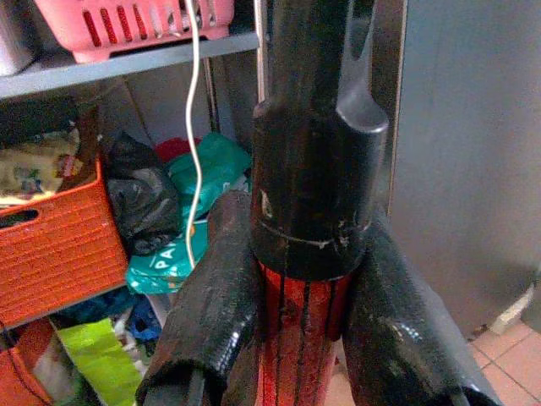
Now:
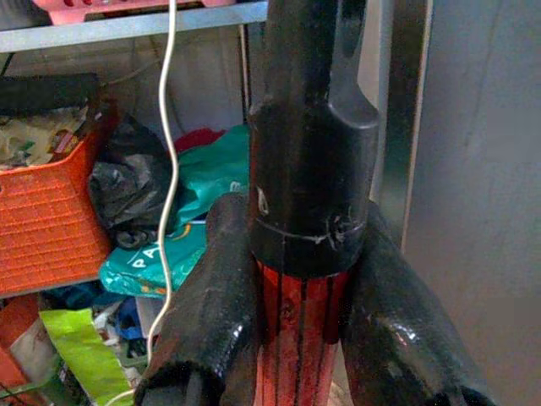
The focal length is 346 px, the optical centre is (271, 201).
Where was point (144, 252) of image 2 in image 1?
[162, 254]
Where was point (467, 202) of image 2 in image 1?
[428, 172]
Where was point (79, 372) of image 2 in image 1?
[97, 383]
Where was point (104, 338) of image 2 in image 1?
[123, 344]
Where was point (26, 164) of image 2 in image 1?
[41, 190]
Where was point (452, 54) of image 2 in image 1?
[419, 78]
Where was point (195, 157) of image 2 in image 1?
[183, 166]
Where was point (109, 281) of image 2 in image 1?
[136, 284]
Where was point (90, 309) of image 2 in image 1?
[108, 319]
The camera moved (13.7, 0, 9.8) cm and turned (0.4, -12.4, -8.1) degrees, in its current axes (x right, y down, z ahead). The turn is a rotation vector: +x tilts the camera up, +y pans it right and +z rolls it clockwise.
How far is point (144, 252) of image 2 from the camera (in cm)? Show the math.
Same point in image 1: (162, 254)
Lens distortion: small
Without the rotation = (162, 254) rotated by (-0.4, 12.4, 8.1) degrees = (234, 244)
Shift in x = 234 - 144 = 90 px
Pixels from centre = 234 - 271 = -37 px
Depth = (focal length * move right - pixels from centre * move ahead) / shift = (346 * 13.7 - (-37) * 9.8) / 90 = (4740.2 - (-362.6)) / 90 = 5102.8 / 90 = 56.7 cm
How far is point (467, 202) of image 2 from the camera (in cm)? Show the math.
Same point in image 1: (428, 172)
Lens distortion: small
Without the rotation = (428, 172) rotated by (-0.4, 12.4, 8.1) degrees = (532, 202)
Shift in x = 532 - 467 = 65 px
Pixels from centre = 532 - 271 = 261 px
Depth = (focal length * move right - pixels from centre * move ahead) / shift = (346 * 13.7 - 261 * 9.8) / 65 = (4740.2 - 2557.8) / 65 = 2182.4 / 65 = 33.6 cm
